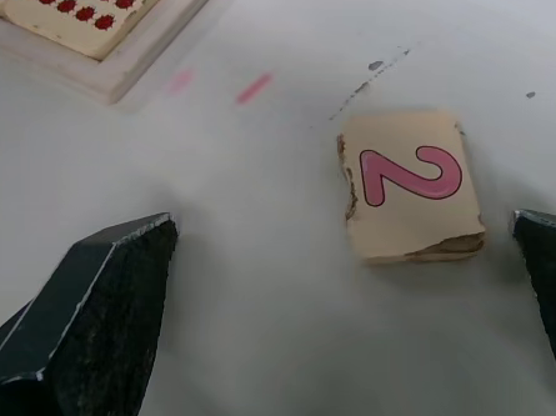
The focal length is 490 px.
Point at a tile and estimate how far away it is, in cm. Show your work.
Pixel: (412, 210)
Edges: (352, 194), (470, 180)
Size in pixels = √((470 - 352)² + (194 - 180)²) = 119 px
Actual size ≈ 2.5 cm
Depth = focal length · actual size / size in pixels = 490 · 2.5 / 119 = 10.3 cm
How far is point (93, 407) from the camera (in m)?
0.065
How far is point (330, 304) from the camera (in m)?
0.096
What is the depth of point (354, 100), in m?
0.120
